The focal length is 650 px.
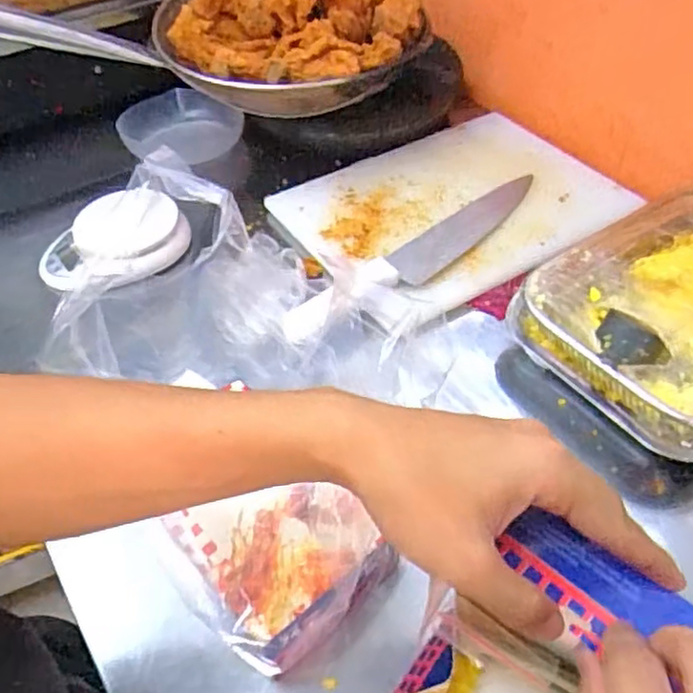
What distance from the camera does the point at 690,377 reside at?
19.81 inches

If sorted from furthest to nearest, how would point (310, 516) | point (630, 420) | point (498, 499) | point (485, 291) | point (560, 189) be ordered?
point (560, 189), point (485, 291), point (630, 420), point (310, 516), point (498, 499)

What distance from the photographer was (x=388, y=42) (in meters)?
0.690

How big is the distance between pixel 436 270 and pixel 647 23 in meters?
0.326

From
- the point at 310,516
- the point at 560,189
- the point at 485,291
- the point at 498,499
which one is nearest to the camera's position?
the point at 498,499

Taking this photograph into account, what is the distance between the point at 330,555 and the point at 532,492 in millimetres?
180

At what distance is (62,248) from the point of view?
2.256 ft

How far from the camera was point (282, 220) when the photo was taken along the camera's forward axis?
0.723 meters

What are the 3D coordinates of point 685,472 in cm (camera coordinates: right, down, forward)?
(26.8, 10.0, 51.6)

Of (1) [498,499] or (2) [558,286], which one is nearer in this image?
(1) [498,499]

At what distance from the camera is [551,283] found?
0.562m

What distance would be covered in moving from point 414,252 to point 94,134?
470 millimetres

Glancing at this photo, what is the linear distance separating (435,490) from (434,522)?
1.3 cm

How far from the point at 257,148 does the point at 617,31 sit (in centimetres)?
43.1

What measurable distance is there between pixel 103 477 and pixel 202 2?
24.89 inches

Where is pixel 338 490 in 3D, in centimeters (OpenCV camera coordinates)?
(-0.5, 9.6, 43.8)

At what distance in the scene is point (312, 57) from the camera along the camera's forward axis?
2.223 feet

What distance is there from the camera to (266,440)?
0.277 metres

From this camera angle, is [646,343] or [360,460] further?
[646,343]

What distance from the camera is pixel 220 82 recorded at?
670 mm

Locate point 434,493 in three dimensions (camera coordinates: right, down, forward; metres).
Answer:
(0.036, 0.060, 0.267)

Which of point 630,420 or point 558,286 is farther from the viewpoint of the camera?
point 558,286

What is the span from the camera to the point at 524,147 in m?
0.781
